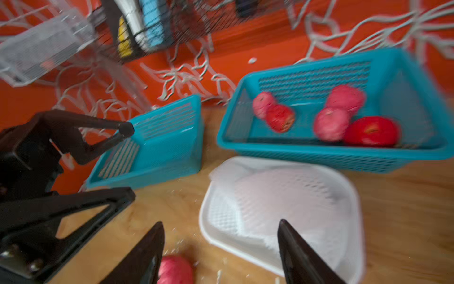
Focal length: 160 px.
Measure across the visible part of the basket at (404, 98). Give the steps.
True size: about 24.6 cm
Edge pixels: (321, 60), (341, 169)
Apparent size = sqrt((341 - 321)^2 + (169 - 60)^2) = 111 px
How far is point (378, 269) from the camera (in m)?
0.223
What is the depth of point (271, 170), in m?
0.282
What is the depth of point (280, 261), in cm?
23.4
